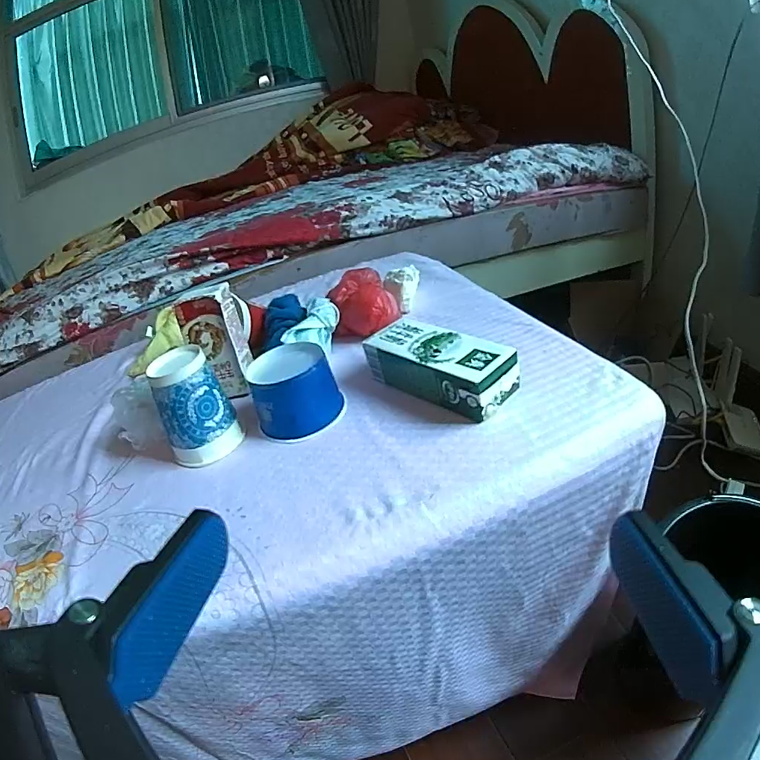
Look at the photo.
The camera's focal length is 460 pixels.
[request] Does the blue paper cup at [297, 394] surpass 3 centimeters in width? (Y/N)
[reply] Y
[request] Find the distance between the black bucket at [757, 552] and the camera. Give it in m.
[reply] 0.431 meters
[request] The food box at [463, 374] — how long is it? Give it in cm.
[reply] 13.5 centimeters
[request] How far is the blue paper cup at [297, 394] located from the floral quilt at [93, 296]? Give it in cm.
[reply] 56.8 centimeters
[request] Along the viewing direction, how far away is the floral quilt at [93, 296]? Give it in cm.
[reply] 63.4 centimeters
